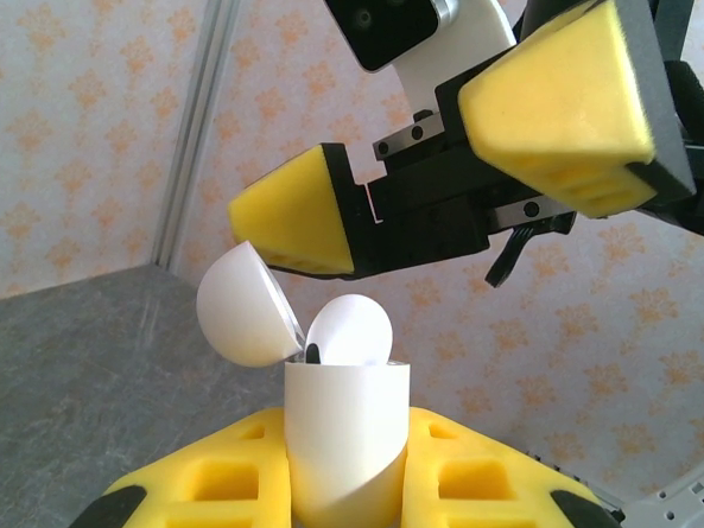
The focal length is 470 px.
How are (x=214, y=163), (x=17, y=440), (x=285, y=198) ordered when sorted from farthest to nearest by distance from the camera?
(x=214, y=163) > (x=17, y=440) > (x=285, y=198)

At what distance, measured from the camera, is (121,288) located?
738 mm

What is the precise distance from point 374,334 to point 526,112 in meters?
0.057

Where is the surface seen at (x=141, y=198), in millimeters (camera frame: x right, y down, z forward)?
(-367, -114, 803)

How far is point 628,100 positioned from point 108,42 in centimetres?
70.8

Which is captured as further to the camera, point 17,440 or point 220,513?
point 17,440

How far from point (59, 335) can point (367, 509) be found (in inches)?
25.16

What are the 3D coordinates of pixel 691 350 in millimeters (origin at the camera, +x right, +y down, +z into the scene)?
(446, 114, 620)

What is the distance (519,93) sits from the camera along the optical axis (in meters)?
0.097

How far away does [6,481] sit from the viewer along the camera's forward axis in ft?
1.282

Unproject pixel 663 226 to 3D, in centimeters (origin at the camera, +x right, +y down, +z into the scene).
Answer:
(40.0, -4.9, 60.7)

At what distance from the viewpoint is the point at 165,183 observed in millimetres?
837

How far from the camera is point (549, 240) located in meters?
0.658

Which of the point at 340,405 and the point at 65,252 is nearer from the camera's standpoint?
the point at 340,405

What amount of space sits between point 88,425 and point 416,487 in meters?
0.512

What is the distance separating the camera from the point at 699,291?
1.988ft

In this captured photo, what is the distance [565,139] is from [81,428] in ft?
1.729

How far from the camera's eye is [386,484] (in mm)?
71

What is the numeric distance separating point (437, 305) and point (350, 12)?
1.913 feet

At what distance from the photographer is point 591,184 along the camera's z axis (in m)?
0.111

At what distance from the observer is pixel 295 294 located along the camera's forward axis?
0.822 m

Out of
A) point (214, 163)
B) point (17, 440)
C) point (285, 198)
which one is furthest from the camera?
point (214, 163)

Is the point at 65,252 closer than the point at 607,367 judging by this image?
No
